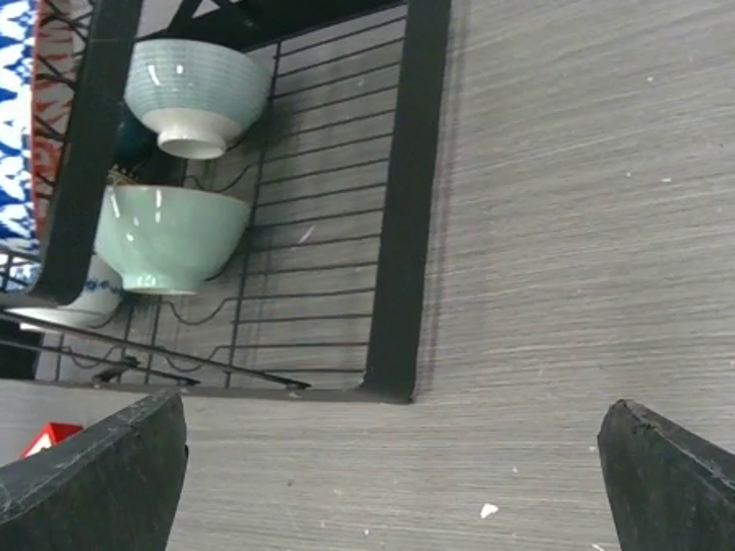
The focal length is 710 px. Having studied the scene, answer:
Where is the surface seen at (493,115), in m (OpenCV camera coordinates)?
(0.081, -0.102, 0.459)

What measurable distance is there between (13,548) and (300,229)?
0.444 metres

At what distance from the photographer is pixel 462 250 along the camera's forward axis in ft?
1.448

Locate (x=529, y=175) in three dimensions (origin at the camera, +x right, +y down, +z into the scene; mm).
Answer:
(98, -60, 430)

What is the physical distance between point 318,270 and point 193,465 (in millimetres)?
174

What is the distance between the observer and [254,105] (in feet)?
1.769

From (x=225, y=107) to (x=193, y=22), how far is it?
0.278 feet

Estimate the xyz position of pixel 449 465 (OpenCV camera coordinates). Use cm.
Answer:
(4.8, 11.0, 40.2)

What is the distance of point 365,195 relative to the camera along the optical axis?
0.496 m

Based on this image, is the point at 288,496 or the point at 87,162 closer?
the point at 87,162

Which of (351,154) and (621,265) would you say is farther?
(351,154)

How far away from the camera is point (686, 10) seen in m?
0.402

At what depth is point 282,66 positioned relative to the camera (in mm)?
581

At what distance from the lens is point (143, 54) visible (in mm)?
499

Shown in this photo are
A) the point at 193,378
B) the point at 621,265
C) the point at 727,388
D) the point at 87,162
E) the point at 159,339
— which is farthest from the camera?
the point at 159,339

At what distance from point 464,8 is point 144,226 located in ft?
0.857

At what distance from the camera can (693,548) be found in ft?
0.321

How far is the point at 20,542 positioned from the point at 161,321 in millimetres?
517

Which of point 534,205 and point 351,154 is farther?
point 351,154

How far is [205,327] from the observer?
0.554 metres

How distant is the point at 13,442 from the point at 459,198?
493 millimetres

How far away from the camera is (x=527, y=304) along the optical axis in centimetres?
40.4

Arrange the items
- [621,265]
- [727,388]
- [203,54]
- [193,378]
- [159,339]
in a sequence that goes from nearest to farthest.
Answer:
1. [727,388]
2. [621,265]
3. [203,54]
4. [193,378]
5. [159,339]
